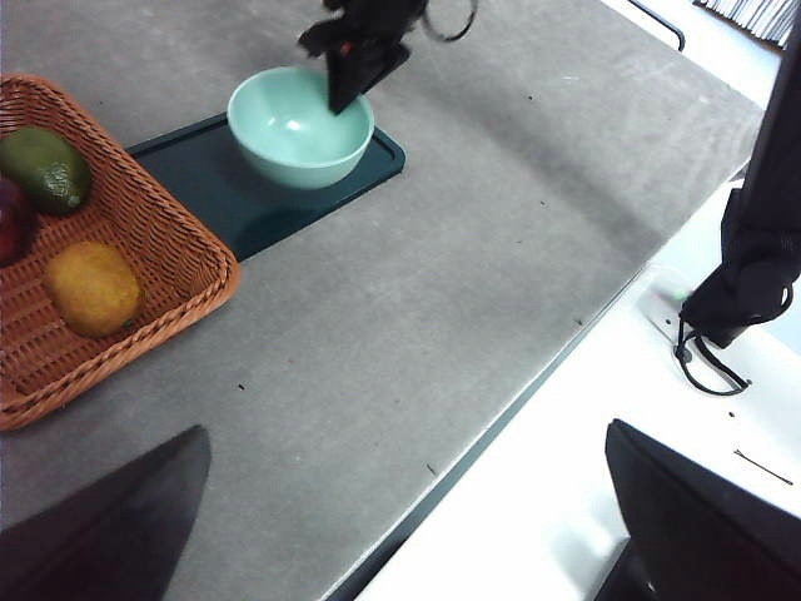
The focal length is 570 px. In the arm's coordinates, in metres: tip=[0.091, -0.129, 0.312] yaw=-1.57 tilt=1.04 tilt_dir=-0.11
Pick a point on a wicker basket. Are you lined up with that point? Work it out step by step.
Wicker basket: pixel (188, 272)
Spot straight below the gripper: below the image
Error right in the image ≈ -0.131 m
Error up in the image ≈ 0.241 m
Image right, in the arm's axes = (cos(yaw), sin(yaw)) = (cos(-1.57), sin(-1.57)) = (0.001, -1.000)
Image up, in the arm's axes = (-sin(yaw), cos(yaw)) = (1.000, 0.001)
Move = error right × image right + error up × image up = -0.131 × (0.001, -1.000) + 0.241 × (1.000, 0.001) = (0.241, 0.131) m
Target = tip + move = (0.091, -0.129) + (0.241, 0.131) = (0.332, 0.002) m
Distance to move = √(0.241² + 0.131²) = 0.274 m
Lined up (within 0.02 m)? 0.274 ≥ 0.02, so no
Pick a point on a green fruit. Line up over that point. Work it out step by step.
Green fruit: pixel (51, 172)
Spot straight below the gripper: below the image
Error right in the image ≈ -0.242 m
Error up in the image ≈ 0.298 m
Image right, in the arm's axes = (cos(yaw), sin(yaw)) = (cos(-1.57), sin(-1.57)) = (0.001, -1.000)
Image up, in the arm's axes = (-sin(yaw), cos(yaw)) = (1.000, 0.001)
Move = error right × image right + error up × image up = -0.242 × (0.001, -1.000) + 0.298 × (1.000, 0.001) = (0.298, 0.242) m
Target = tip + move = (0.091, -0.129) + (0.298, 0.242) = (0.389, 0.113) m
Distance to move = √(0.298² + 0.242²) = 0.384 m
Lined up before the move (within 0.02 m)? 0.384 ≥ 0.02, so no
